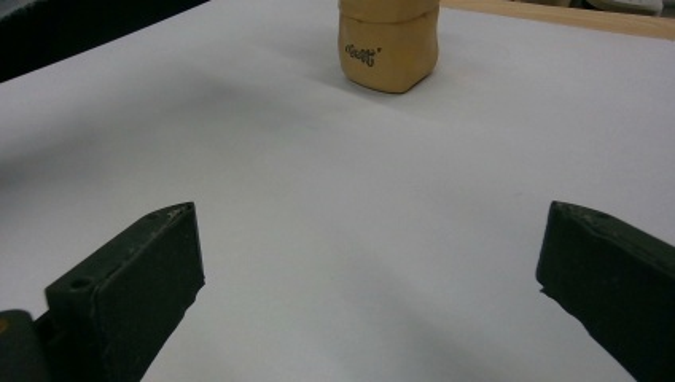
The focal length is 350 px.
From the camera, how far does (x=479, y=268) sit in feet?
0.538

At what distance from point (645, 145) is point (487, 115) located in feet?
0.295

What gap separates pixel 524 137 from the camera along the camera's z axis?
0.732 ft

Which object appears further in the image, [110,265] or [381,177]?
[381,177]

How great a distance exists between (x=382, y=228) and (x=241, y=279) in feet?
0.264

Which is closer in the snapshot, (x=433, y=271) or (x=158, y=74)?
(x=433, y=271)

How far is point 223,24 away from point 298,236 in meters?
0.417

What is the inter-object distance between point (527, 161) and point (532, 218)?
46 mm

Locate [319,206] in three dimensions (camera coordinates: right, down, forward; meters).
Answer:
(-0.011, 0.009, 0.211)

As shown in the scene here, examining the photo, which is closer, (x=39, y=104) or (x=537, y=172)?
(x=537, y=172)

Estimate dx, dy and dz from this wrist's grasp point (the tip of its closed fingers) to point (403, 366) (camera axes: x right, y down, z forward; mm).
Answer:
(18, 65, 27)

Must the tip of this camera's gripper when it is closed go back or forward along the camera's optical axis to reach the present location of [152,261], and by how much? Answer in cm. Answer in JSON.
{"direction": "back", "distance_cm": 4.1}

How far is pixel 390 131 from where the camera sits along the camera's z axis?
0.251 m

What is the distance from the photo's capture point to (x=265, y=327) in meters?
0.161

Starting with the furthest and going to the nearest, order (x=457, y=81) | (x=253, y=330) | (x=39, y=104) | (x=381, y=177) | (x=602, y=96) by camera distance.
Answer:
1. (x=39, y=104)
2. (x=457, y=81)
3. (x=602, y=96)
4. (x=381, y=177)
5. (x=253, y=330)

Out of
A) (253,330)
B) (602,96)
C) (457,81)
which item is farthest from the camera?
(457,81)

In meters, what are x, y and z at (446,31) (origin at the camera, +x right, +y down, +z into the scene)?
(0.113, -0.165, 0.356)

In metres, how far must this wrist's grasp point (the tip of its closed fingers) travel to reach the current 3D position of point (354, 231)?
0.082

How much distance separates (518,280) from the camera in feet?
0.514

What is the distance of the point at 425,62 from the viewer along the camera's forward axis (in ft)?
0.916

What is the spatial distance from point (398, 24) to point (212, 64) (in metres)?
0.240

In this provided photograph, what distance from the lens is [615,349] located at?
69mm

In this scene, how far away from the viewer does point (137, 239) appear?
7.2 centimetres

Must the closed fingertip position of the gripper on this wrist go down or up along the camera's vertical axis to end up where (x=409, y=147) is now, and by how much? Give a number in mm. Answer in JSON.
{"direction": "up", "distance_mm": 36}

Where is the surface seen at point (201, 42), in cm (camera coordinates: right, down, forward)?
(-17.9, -19.6, 45.5)

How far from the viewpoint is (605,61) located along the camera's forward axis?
270 mm

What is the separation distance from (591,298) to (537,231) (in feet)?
0.360
